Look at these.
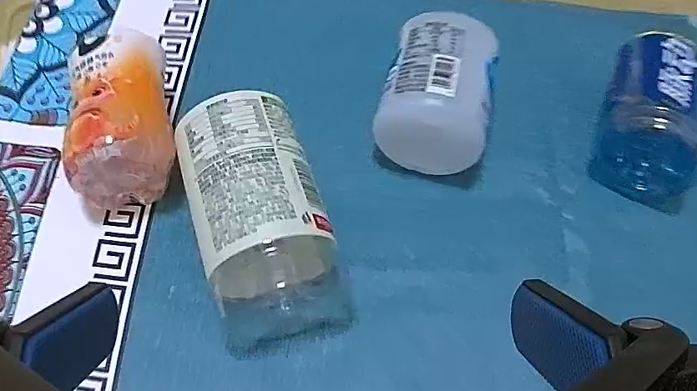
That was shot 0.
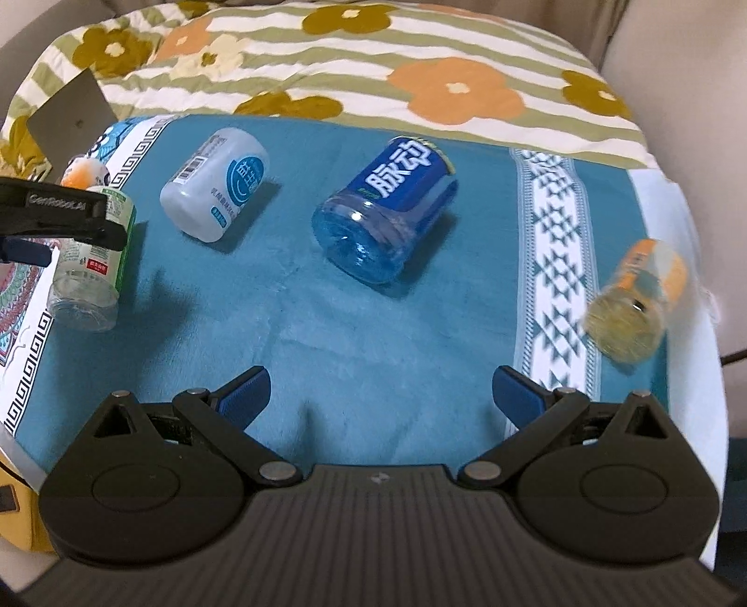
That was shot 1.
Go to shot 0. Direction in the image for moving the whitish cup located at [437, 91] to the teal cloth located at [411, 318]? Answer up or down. Down
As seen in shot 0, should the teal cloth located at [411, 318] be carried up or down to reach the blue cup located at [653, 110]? Up
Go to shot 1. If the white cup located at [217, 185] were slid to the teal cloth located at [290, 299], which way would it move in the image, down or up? Down
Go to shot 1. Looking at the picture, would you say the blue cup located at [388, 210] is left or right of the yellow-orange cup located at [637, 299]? Left
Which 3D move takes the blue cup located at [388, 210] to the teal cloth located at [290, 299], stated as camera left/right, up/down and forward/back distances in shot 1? Left: 65 millimeters / down: 50 millimeters / forward: 40 millimeters
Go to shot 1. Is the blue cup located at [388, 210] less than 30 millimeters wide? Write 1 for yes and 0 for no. 0
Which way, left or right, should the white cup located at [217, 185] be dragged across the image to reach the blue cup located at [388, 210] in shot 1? Right
